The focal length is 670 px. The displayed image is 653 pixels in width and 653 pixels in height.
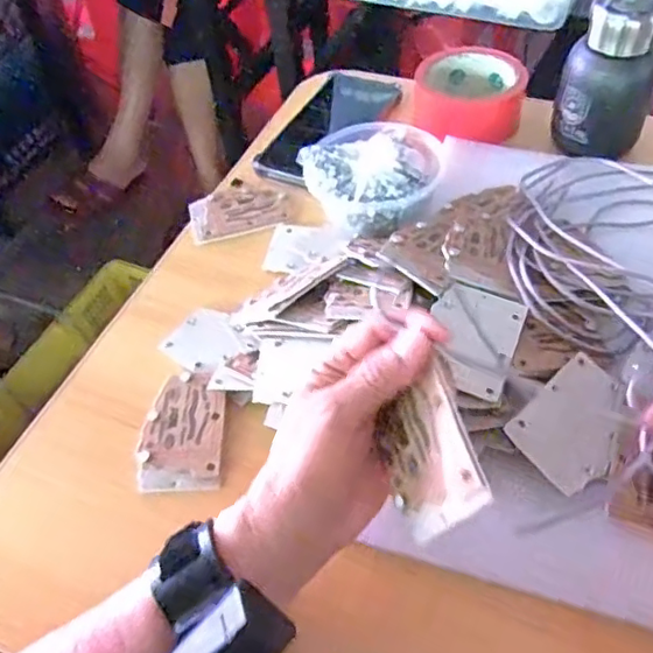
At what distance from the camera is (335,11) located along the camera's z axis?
98.8 centimetres

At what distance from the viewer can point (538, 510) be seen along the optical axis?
1.194ft

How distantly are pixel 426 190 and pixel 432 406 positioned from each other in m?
0.249

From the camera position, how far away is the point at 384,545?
0.341m

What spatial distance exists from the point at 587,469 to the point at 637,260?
0.596 ft

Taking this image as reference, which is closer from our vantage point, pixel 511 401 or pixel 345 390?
pixel 345 390

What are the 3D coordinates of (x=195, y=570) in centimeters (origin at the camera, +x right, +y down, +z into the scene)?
(-6.1, 11.4, 31.3)

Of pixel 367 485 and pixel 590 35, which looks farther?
pixel 590 35

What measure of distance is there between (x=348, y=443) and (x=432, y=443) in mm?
42

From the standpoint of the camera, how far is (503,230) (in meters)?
0.482

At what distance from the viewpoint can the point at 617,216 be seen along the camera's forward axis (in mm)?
513

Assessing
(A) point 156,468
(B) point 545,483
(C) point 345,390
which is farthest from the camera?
(A) point 156,468

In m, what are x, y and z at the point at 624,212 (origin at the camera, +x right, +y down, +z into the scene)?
(0.228, -0.087, 0.515)

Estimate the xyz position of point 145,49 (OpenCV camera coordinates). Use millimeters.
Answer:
(-358, -547, 1327)

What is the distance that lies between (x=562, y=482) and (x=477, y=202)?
24.5 cm

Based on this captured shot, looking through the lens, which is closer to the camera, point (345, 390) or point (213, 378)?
point (345, 390)

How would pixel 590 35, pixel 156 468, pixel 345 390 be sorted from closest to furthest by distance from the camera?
pixel 345 390
pixel 156 468
pixel 590 35

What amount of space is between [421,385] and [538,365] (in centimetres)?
13.0

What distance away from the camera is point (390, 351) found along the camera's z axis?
1.032ft

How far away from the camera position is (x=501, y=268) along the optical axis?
17.84 inches

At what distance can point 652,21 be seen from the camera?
502 millimetres

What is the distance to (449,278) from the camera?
1.452ft

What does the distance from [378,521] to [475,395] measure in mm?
93
